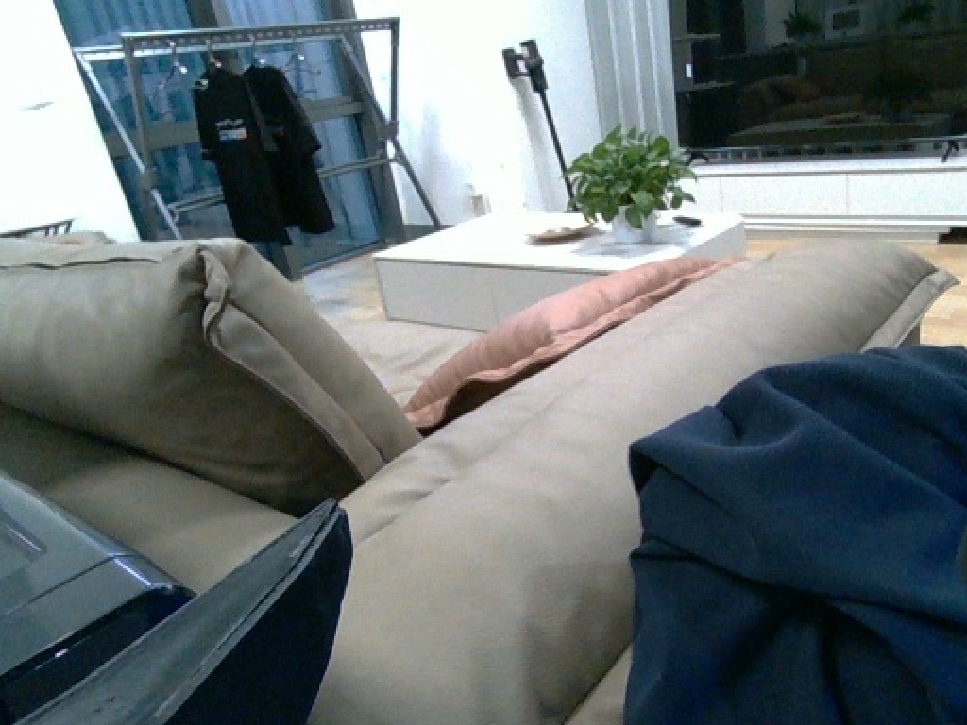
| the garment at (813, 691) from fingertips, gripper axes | right by 71 mm, down by 148 mm, forward by 90 mm |
